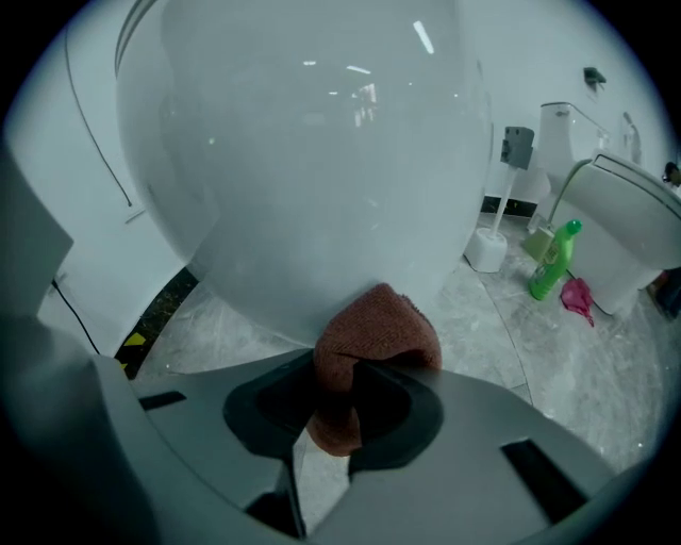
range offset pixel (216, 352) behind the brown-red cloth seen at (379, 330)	9.0 inches
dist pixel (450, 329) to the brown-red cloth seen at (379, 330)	12.1 inches
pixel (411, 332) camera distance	2.9 inches
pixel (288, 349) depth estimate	12.0 inches
